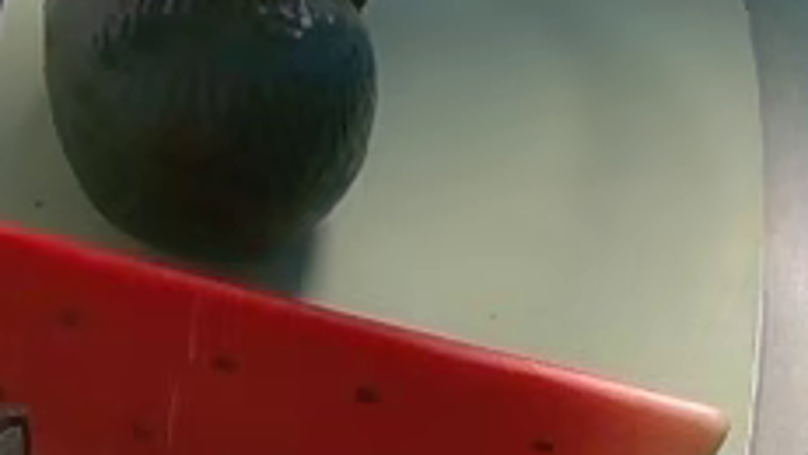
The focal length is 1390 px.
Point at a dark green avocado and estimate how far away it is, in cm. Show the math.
Pixel: (211, 71)
Endpoints: (47, 84), (376, 84)
Size in pixels = 376 − 47 = 329 px
Real size ≈ 6.2 cm
Depth = focal length × real size / size in pixels = 1390 × 6.2 / 329 = 26.2 cm
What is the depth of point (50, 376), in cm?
18.3
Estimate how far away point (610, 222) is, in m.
0.27
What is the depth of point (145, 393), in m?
0.18
